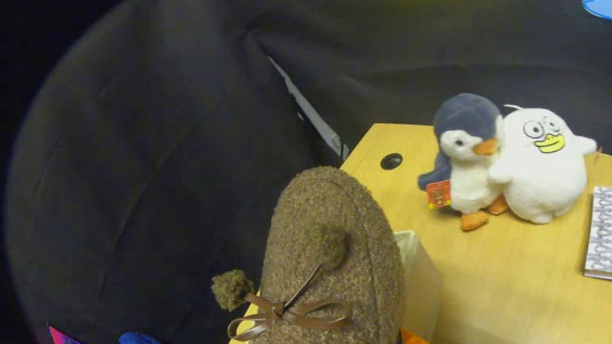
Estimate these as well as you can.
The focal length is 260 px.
1. Depth comparison between pixel (187,93) and pixel (494,264): which is farther?
pixel (187,93)
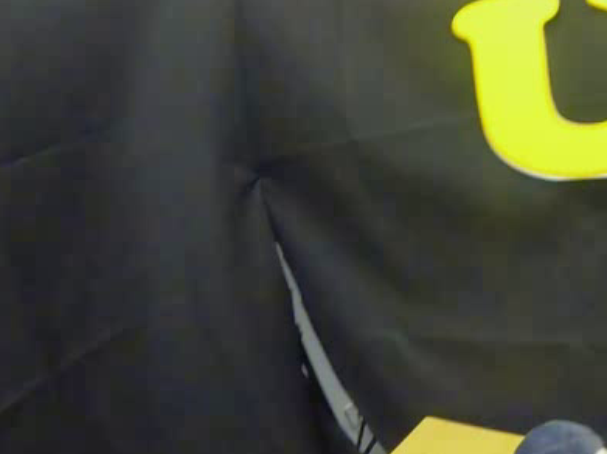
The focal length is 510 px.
2. Depth comparison between pixel (188,206) and pixel (525,188): which is farther?
pixel (188,206)
